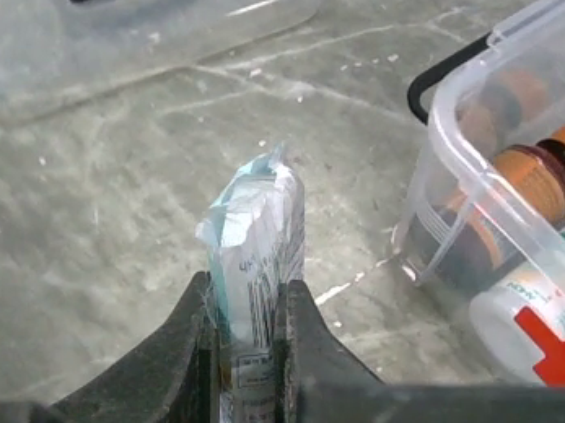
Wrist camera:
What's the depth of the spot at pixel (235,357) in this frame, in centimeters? 12.9
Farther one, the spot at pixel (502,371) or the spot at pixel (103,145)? spot at pixel (103,145)
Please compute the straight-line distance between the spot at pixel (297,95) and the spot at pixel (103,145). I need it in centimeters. 11.3
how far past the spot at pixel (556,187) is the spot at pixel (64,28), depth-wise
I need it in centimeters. 9.4
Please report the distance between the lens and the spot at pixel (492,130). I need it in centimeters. 28.0
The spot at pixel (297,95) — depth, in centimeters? 37.0
